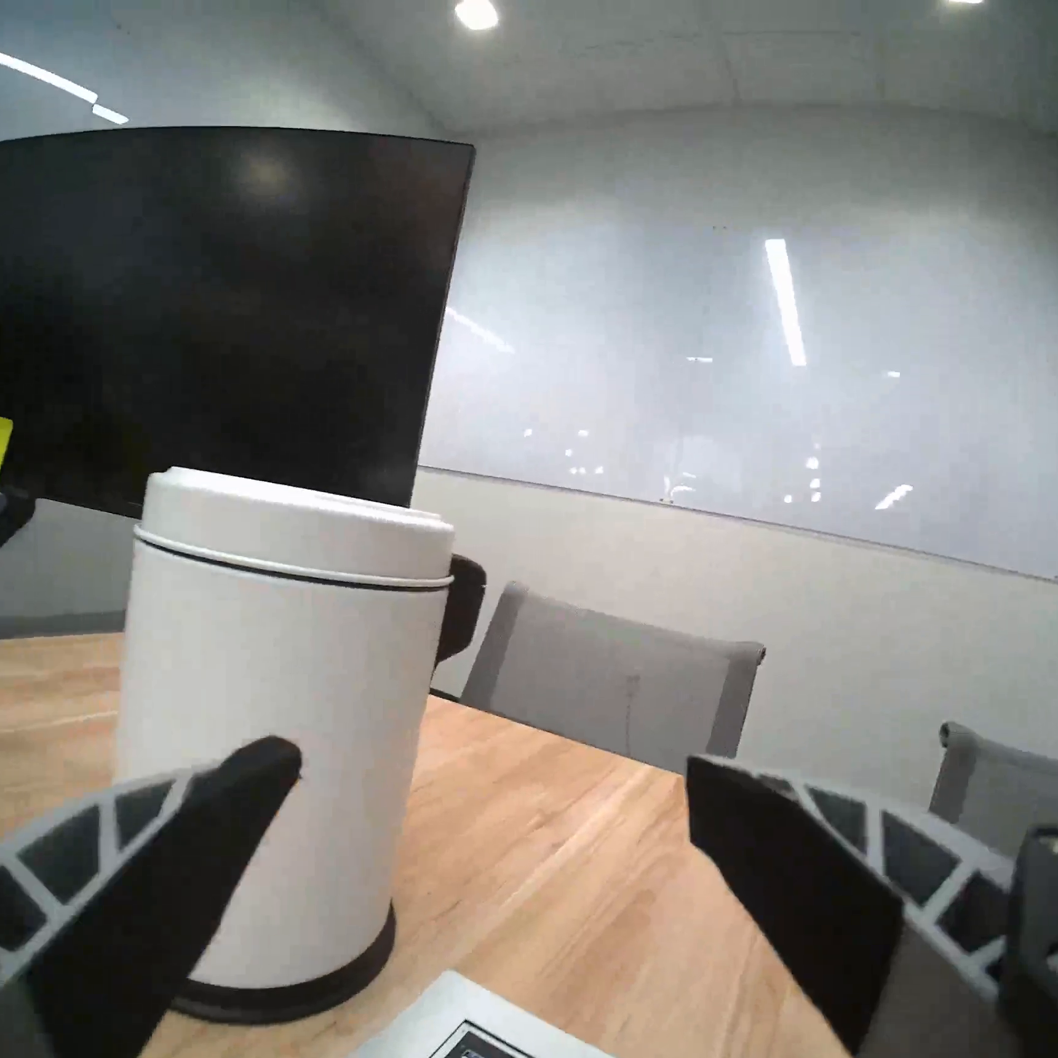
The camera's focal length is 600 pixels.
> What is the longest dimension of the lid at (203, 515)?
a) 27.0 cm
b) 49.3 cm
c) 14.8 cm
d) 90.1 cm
c) 14.8 cm
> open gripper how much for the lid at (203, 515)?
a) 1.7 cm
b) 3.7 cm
b) 3.7 cm
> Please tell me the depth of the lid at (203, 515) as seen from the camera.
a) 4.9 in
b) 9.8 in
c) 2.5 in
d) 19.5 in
b) 9.8 in
